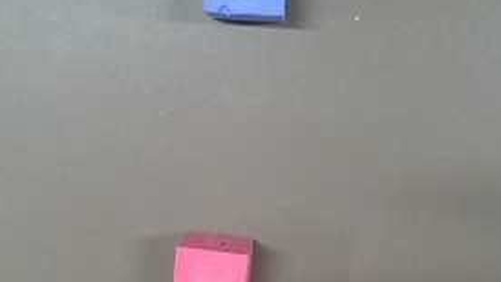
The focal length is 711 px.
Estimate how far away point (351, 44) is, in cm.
58.9
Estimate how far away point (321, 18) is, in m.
0.59
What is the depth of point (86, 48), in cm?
60.5
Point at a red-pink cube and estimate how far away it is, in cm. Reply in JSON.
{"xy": [214, 277], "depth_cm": 57.9}
